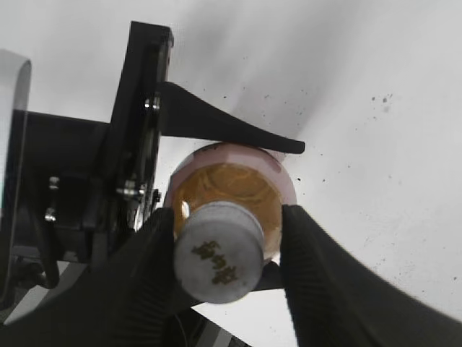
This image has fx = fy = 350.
The separation between the fingertips and the cap located at (x=219, y=252) measures 0.02 meters.
